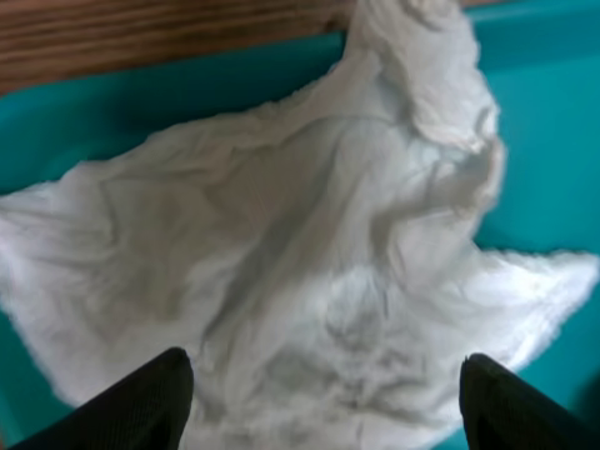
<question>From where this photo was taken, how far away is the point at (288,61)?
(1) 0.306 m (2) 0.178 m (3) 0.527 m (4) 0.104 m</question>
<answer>(4)</answer>
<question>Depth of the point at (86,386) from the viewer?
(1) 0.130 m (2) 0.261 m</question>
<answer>(1)</answer>
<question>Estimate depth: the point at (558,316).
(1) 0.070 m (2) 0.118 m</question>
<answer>(2)</answer>
